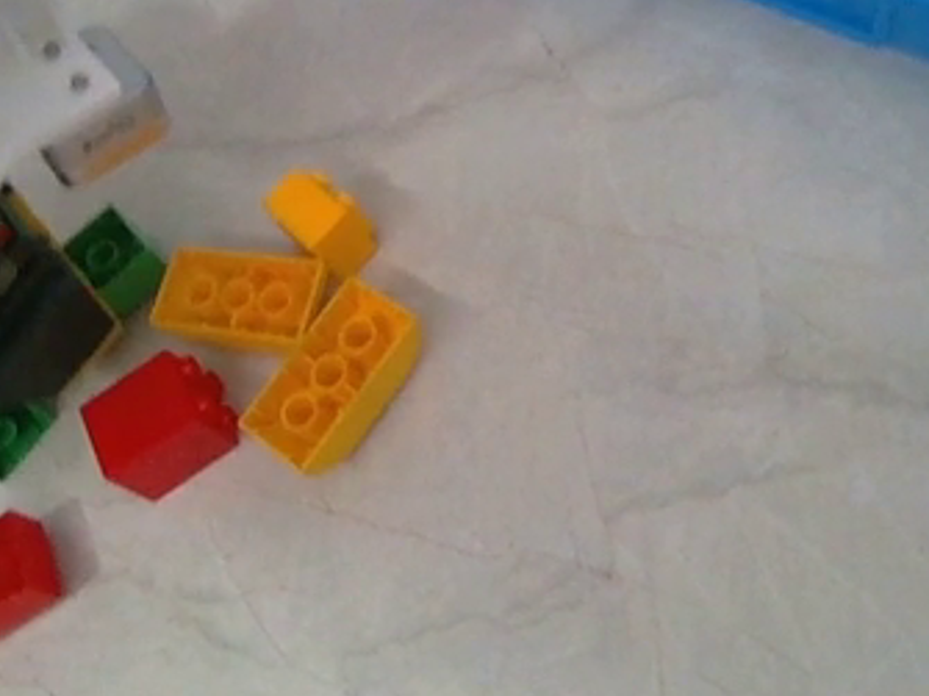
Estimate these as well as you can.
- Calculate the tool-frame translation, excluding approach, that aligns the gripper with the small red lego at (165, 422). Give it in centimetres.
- left by 8.7 cm, down by 14.4 cm
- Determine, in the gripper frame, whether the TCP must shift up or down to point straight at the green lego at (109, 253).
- down
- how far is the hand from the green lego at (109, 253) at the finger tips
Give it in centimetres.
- approx. 34.9 cm
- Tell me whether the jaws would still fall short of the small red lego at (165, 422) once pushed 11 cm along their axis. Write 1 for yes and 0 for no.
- 1
